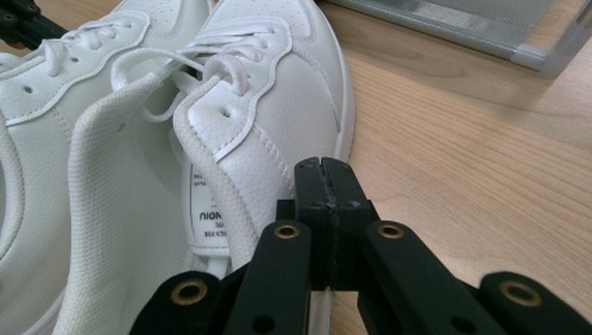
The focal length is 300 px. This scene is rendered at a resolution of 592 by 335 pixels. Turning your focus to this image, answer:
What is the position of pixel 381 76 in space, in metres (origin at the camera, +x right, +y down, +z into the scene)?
(0.061, -0.064, 0.214)

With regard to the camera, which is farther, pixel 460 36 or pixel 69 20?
pixel 69 20

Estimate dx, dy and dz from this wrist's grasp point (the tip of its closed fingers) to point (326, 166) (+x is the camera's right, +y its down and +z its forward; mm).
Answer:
(2, -7, -5)

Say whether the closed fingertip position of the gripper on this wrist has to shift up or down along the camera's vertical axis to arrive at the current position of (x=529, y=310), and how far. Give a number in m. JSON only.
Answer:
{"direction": "down", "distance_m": 0.018}

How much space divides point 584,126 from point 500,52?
2.53 inches

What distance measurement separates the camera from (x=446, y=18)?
216 millimetres

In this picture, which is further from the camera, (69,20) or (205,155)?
(69,20)

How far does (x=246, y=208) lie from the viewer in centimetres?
8.9

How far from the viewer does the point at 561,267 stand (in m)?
0.139

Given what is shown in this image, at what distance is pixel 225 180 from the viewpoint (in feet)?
0.291

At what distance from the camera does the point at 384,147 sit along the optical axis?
188 millimetres

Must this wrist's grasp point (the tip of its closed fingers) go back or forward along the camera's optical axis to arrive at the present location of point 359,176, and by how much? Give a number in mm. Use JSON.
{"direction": "forward", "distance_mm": 72}

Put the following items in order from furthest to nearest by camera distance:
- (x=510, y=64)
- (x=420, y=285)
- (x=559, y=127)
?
1. (x=510, y=64)
2. (x=559, y=127)
3. (x=420, y=285)

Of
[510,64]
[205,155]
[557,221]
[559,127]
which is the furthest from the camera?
[510,64]

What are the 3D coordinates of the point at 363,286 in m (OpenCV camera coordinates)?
(0.018, 0.031, 0.078)

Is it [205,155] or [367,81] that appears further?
[367,81]

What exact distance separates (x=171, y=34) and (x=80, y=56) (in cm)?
6.2

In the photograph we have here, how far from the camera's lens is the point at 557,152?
0.534 ft

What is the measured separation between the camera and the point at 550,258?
5.59 inches

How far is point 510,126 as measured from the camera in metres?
0.176

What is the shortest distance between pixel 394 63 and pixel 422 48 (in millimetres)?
23

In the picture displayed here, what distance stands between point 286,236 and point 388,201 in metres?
0.117

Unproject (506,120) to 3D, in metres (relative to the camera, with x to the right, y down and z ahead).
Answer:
(0.125, -0.027, 0.178)

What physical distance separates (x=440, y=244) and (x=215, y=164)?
0.126m

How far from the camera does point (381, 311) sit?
0.221 ft

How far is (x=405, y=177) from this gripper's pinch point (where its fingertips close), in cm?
8.5

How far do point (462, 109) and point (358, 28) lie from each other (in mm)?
106
